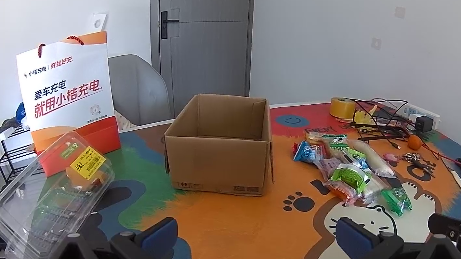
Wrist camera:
Determine whether the box is wider than 30 cm. Format: JSON

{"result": false}

Length of the straight line joining the box @ column 221, row 146 and the bag @ column 68, row 97? I need it in cm. Format: JSON

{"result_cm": 33.6}

